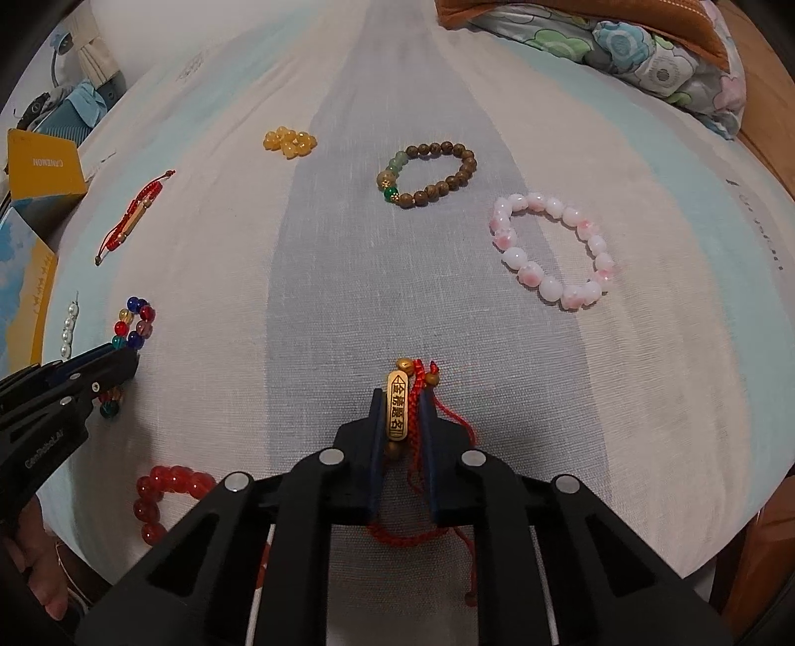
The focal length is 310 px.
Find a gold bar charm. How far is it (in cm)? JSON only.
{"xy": [398, 380], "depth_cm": 12.1}
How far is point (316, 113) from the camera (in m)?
0.225
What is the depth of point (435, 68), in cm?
28.5
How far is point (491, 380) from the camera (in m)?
0.122
